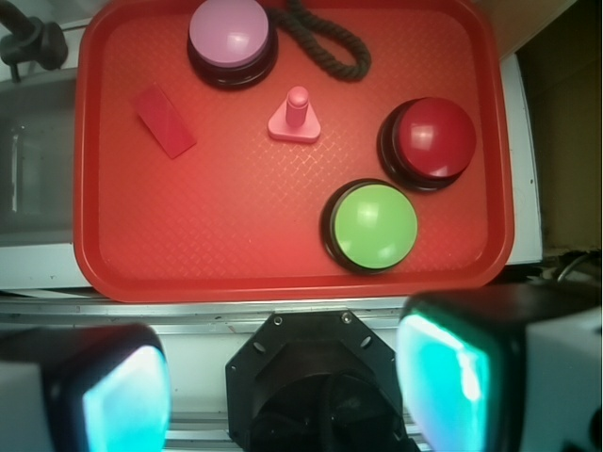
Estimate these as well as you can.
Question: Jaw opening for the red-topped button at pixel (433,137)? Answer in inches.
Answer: 2.9 inches, roughly.

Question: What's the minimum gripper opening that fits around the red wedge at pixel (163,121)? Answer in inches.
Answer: That'd be about 1.3 inches.

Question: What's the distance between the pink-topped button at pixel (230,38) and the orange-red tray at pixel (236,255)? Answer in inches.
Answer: roughly 7.6 inches

